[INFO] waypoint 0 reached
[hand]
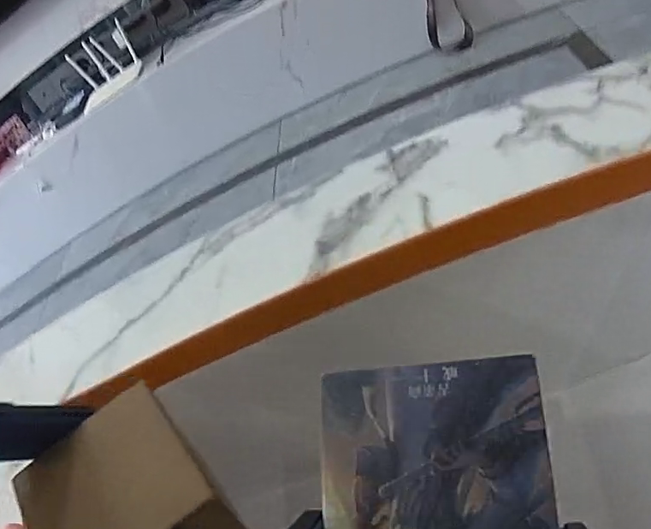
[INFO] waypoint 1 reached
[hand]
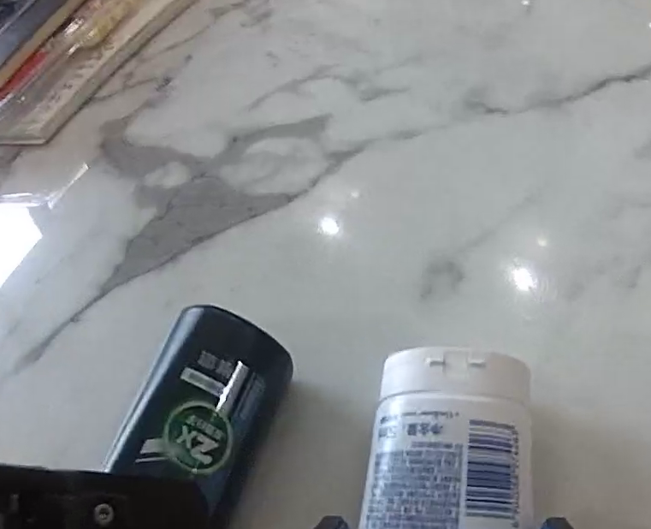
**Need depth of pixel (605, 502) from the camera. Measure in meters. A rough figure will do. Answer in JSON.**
{"result_m": 0.16}

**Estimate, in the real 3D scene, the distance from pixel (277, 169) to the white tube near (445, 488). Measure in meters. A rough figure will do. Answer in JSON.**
{"result_m": 0.18}

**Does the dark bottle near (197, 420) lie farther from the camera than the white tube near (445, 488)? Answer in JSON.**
{"result": true}

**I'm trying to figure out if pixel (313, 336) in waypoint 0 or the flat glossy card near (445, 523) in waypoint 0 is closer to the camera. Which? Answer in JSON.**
{"result": "flat glossy card near (445, 523) in waypoint 0"}

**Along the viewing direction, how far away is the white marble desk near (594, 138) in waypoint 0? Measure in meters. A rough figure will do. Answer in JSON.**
{"result_m": 0.41}

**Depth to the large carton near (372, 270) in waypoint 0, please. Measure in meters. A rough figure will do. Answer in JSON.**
{"result_m": 0.24}

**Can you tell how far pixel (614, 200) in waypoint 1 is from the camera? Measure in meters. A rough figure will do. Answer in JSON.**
{"result_m": 0.24}

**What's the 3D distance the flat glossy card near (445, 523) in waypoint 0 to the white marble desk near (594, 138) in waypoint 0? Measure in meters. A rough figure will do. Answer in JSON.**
{"result_m": 0.36}

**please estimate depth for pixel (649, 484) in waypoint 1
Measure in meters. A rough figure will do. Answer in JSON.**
{"result_m": 0.16}

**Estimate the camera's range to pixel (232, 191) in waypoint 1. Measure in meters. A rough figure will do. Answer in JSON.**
{"result_m": 0.29}

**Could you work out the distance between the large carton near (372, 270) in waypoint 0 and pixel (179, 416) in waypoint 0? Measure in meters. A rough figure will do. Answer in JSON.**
{"result_m": 0.12}

